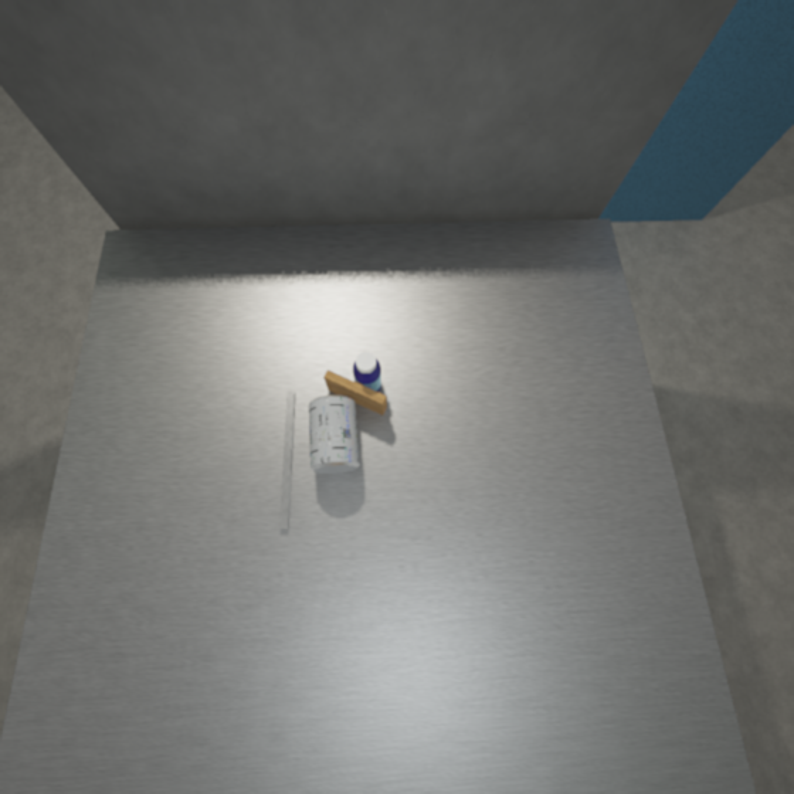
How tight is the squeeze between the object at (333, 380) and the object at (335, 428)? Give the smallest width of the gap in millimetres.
Approximately 7mm.
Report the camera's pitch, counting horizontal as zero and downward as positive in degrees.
Approximately 71 degrees.
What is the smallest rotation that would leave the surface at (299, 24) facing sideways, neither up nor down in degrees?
Approximately 0 degrees.
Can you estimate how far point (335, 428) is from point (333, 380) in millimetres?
Approximately 82mm.
